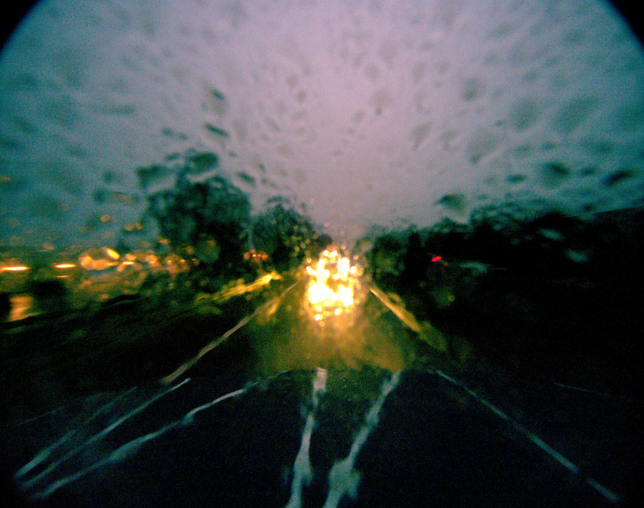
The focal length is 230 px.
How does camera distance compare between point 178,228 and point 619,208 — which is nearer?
point 178,228

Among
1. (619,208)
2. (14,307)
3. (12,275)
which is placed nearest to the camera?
(619,208)

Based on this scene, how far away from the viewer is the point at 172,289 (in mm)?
24411

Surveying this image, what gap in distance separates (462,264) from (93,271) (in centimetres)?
5377

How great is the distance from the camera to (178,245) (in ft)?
32.8

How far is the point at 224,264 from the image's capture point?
9270 mm

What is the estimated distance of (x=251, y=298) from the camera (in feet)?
27.4

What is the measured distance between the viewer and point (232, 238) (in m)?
9.28

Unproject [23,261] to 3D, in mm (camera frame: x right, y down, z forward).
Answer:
(-36842, 622, 27759)

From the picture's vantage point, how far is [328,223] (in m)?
44.2

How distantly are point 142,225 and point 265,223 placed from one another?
13411 mm

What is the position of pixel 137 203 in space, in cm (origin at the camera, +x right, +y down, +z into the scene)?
(-818, -236, 997)

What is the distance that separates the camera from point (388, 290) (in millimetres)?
9349

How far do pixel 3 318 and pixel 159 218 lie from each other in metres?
16.0

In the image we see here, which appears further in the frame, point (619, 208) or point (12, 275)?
point (12, 275)

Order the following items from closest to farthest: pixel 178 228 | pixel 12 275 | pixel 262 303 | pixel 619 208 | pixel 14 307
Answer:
pixel 262 303, pixel 178 228, pixel 619 208, pixel 14 307, pixel 12 275

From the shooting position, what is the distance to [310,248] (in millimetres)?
35440

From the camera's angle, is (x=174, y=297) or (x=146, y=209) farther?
(x=174, y=297)

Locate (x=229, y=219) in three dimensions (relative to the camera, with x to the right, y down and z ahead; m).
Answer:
(-5.06, -2.00, 12.24)

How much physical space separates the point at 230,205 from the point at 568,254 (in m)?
18.3

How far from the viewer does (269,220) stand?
22.0 meters

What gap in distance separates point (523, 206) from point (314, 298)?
11.5 meters

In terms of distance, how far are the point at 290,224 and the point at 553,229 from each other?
740 inches
